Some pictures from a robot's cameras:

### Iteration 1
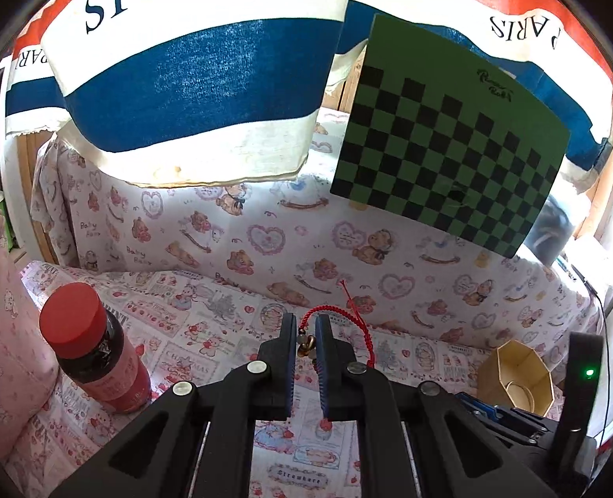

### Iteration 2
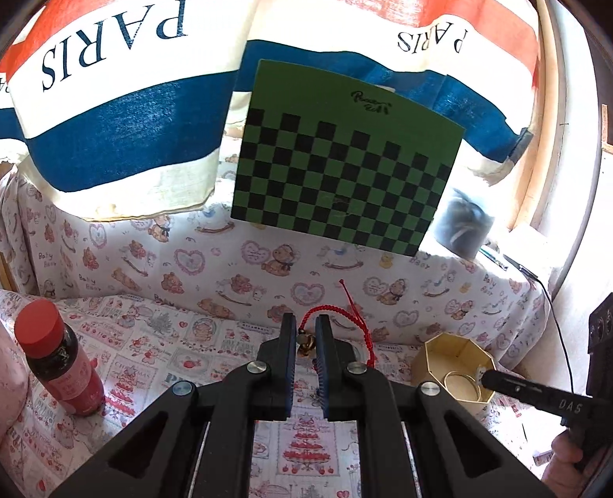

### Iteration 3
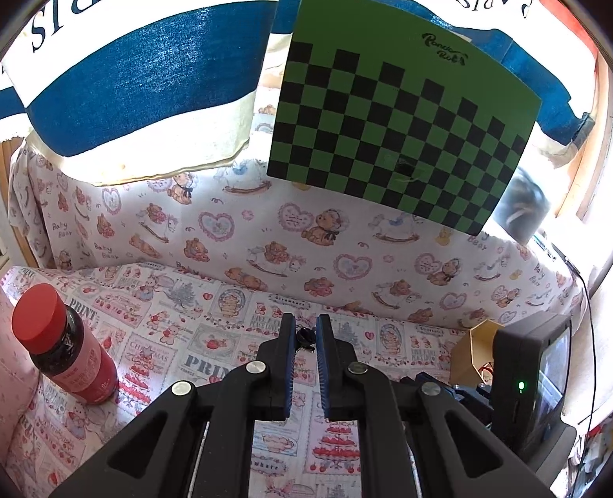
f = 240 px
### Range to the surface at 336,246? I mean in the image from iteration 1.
20.9 centimeters


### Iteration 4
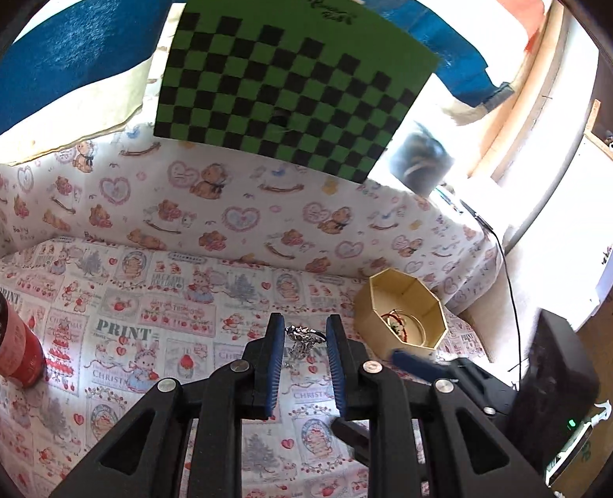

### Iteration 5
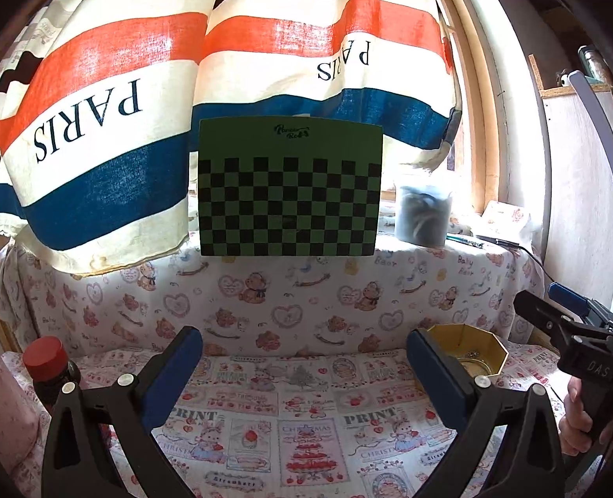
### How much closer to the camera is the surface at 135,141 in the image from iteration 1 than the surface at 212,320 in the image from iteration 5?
13.8 centimeters

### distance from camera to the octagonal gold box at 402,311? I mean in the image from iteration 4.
31.2 centimeters

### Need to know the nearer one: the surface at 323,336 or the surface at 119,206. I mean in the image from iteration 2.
the surface at 323,336

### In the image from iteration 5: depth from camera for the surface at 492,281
28.9 centimeters

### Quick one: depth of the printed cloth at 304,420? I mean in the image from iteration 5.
18.5 centimeters

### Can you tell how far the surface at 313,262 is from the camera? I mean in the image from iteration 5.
25.6 centimeters

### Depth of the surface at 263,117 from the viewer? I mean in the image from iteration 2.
15.4 centimeters

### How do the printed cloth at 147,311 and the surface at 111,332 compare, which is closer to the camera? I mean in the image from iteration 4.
the surface at 111,332

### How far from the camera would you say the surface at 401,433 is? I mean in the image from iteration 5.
16.2 centimeters

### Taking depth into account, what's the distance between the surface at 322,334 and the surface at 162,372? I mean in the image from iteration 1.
15.5 centimeters

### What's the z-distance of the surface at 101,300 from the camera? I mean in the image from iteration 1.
19.3 centimeters

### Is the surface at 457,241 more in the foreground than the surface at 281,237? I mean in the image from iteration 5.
no

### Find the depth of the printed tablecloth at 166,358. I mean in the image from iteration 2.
19.5 centimeters

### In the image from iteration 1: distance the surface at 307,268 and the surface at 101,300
23.7 centimeters

